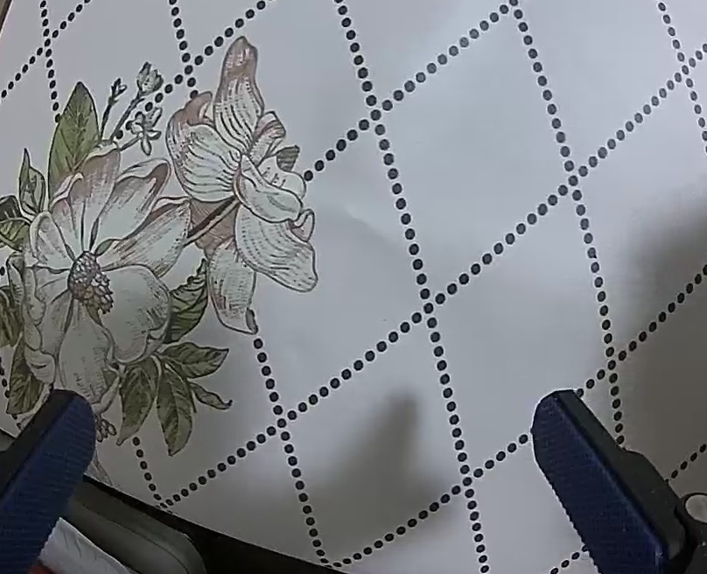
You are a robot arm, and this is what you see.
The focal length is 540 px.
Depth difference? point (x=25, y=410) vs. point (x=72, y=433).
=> 9.7 cm more distance.
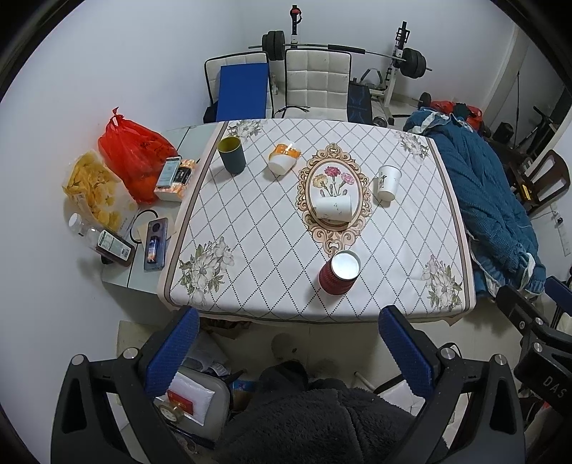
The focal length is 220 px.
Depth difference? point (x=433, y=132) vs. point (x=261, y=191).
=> 73.0 cm more distance.
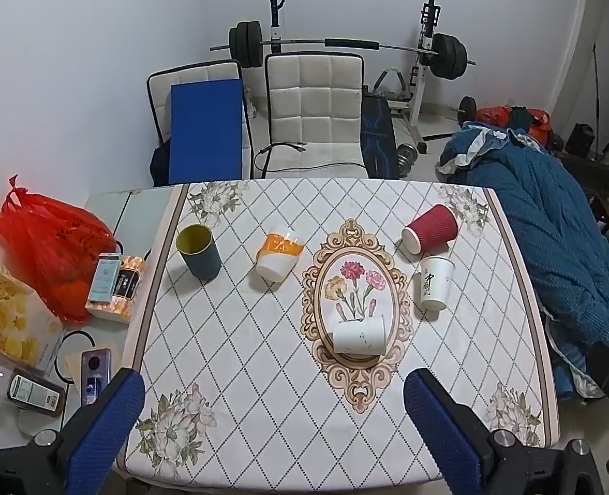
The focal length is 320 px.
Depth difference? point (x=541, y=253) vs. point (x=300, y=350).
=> 59.8 cm more distance.
